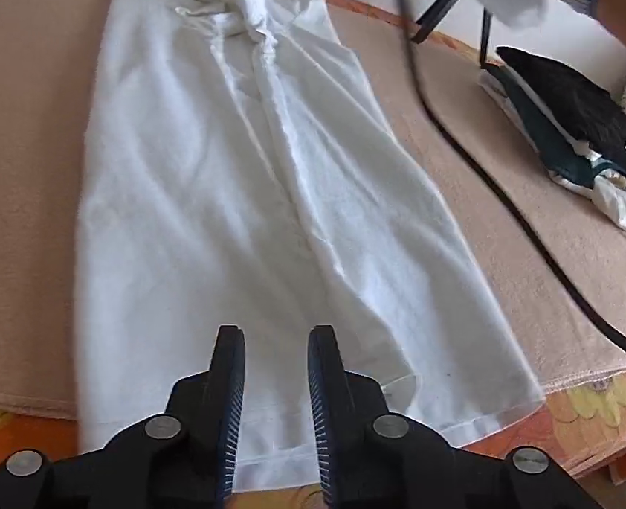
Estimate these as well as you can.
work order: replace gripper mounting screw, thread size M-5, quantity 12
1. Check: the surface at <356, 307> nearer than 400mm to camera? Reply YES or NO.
YES.
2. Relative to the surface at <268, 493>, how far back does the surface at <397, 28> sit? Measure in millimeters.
About 429mm.
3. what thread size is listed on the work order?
M-5
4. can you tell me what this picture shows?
a black two-fingered gripper is positioned over a piece of white clothing laid out on a pinkish-beige cloth, with a black cable and some folded fabric off to the right.
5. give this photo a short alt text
gripper above white garment on beige cloth
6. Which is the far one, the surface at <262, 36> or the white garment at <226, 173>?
The surface at <262, 36>.
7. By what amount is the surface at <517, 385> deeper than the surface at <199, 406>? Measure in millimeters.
About 119mm.
